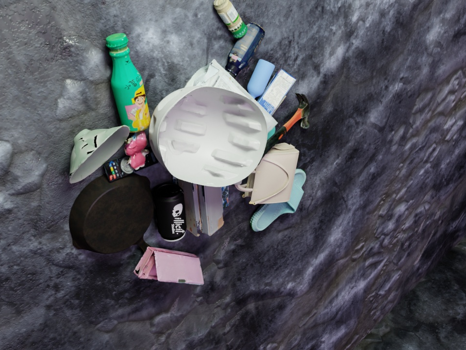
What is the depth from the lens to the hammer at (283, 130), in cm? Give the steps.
Edge pixels: (301, 93), (263, 155)
Real size parallel to the image plane ~ 21.5 cm
Apparent size = sqrt((301 - 263)**2 + (155 - 93)**2) = 73 px
Focal length ~ 450 px
Depth = focal length * real size / apparent size = 450 * 21.5 / 73 = 132.5 cm
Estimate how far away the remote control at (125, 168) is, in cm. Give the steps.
Edge pixels: (104, 173), (154, 154)
Real size parallel to the image plane ~ 12.8 cm
Apparent size = sqrt((154 - 104)**2 + (173 - 154)**2) = 53 px
Depth = focal length * real size / apparent size = 450 * 12.8 / 53 = 108.7 cm
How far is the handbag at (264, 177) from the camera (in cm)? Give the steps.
Edge pixels: (248, 203), (299, 152)
Real size parallel to the image plane ~ 22.0 cm
Apparent size = sqrt((299 - 248)**2 + (203 - 152)**2) = 72 px
Depth = focal length * real size / apparent size = 450 * 22.0 / 72 = 137.5 cm
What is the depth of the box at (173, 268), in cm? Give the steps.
Edge pixels: (134, 269), (203, 280)
Real size parallel to the image plane ~ 20.1 cm
Apparent size = sqrt((203 - 134)**2 + (280 - 269)**2) = 70 px
Depth = focal length * real size / apparent size = 450 * 20.1 / 70 = 129.2 cm
